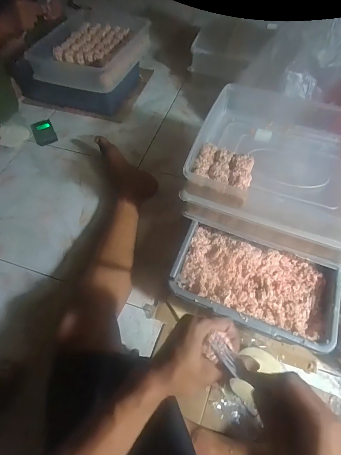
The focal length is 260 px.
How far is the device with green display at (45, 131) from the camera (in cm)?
89.6
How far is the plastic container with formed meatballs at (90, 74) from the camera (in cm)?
88.2
